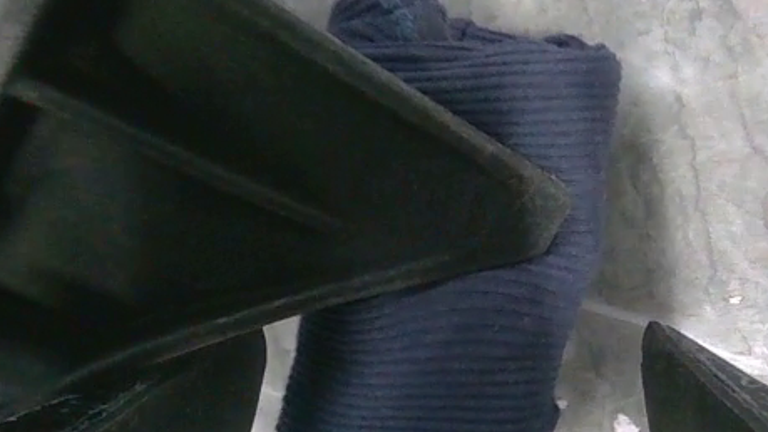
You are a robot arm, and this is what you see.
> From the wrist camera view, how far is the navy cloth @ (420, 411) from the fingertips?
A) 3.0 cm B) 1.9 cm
A) 3.0 cm
